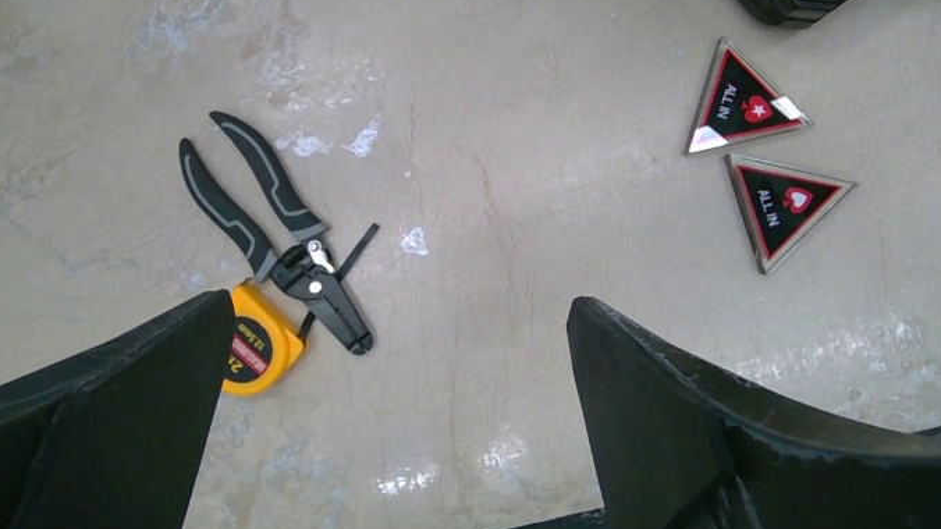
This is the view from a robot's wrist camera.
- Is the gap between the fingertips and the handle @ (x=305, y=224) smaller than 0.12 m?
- No
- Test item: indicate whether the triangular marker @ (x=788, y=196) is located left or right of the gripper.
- Right
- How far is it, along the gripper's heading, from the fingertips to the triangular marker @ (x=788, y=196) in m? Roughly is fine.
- Approx. 0.15 m
